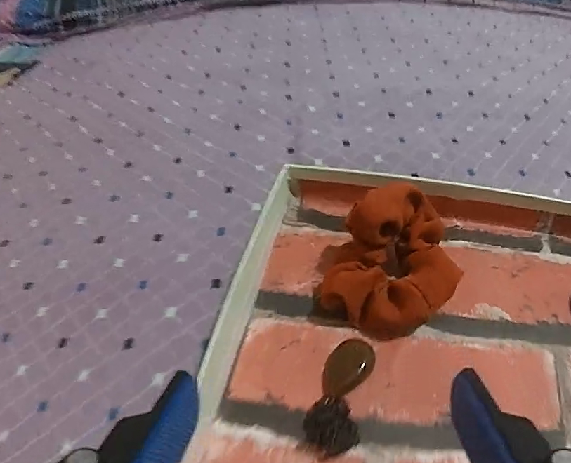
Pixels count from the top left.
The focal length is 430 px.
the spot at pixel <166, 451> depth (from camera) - 87 mm
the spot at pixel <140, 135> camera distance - 449 mm
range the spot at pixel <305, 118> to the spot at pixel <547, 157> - 251 mm
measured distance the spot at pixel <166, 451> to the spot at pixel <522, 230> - 310 mm
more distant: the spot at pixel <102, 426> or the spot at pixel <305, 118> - The spot at pixel <305, 118>
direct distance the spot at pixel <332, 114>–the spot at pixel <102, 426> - 358 mm
